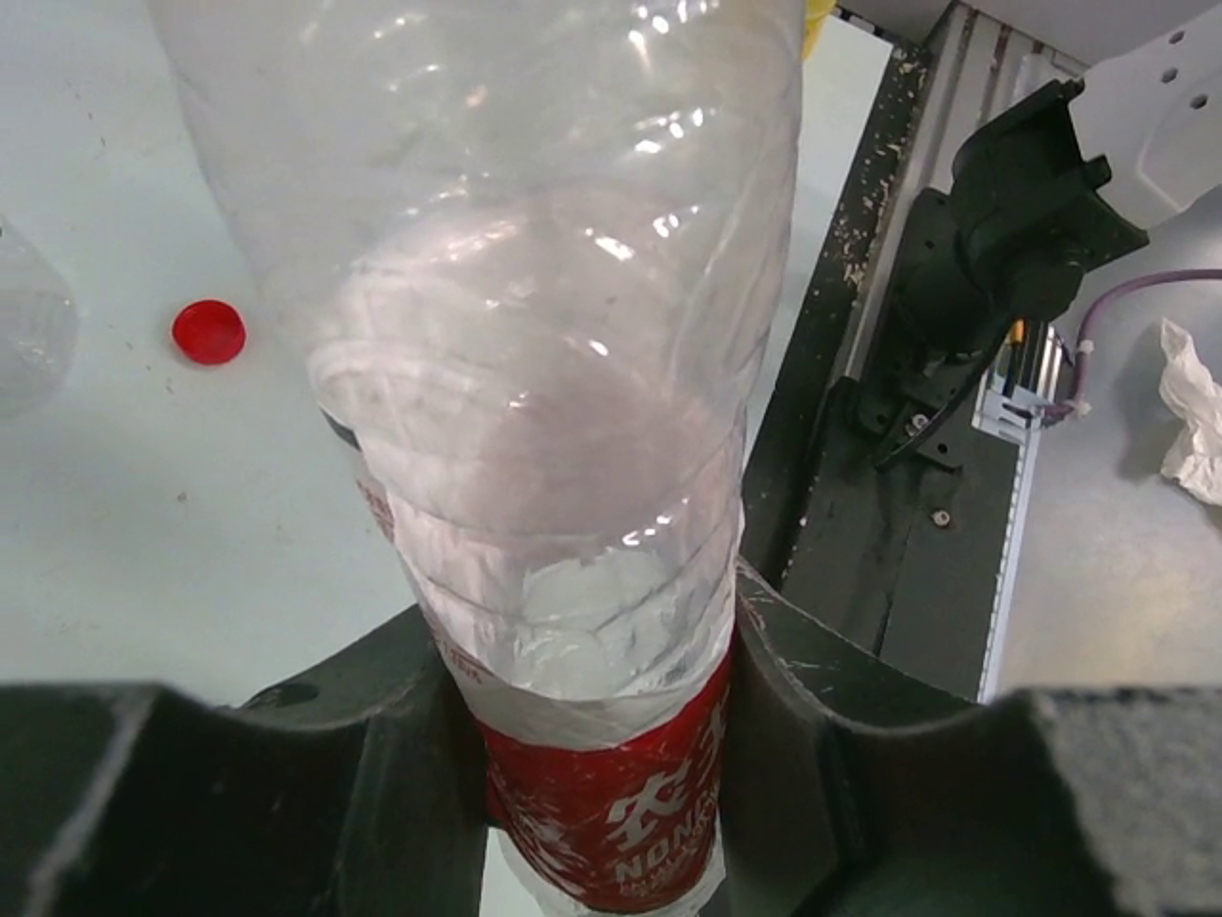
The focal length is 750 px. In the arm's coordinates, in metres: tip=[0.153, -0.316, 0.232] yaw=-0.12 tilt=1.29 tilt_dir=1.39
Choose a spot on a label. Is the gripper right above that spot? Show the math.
Label: pixel (611, 805)
Where the gripper would land: (608, 552)
Error right in the picture: about -0.007 m
Error up in the picture: about -0.045 m
Picture right, in the arm's axes = (cos(yaw), sin(yaw)) = (cos(-0.12), sin(-0.12)) = (0.993, -0.120)
Picture up, in the arm's axes = (-sin(yaw), cos(yaw)) = (0.120, 0.993)
Move = error right * picture right + error up * picture up = -0.007 * (0.993, -0.120) + (-0.045) * (0.120, 0.993) = (-0.012, -0.044) m
Goal = tip + move = (0.153, -0.316) + (-0.012, -0.044) = (0.141, -0.360) m
Distance to move = sqrt((-0.012)^2 + (-0.044)^2) = 0.046 m
Lined up (within 0.02 m)? 0.046 >= 0.02, so no
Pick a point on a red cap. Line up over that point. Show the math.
Red cap: pixel (209, 333)
Where the gripper would land: (608, 552)
Error right in the picture: about -0.166 m
Error up in the picture: about 0.164 m
Picture right, in the arm's axes = (cos(yaw), sin(yaw)) = (cos(-0.12), sin(-0.12)) = (0.993, -0.120)
Picture up, in the arm's axes = (-sin(yaw), cos(yaw)) = (0.120, 0.993)
Move = error right * picture right + error up * picture up = -0.166 * (0.993, -0.120) + 0.164 * (0.120, 0.993) = (-0.145, 0.183) m
Goal = tip + move = (0.153, -0.316) + (-0.145, 0.183) = (0.008, -0.133) m
Distance to move = sqrt((-0.145)^2 + 0.183^2) = 0.233 m
Lined up to begin with (within 0.02 m)? 0.233 >= 0.02, so no
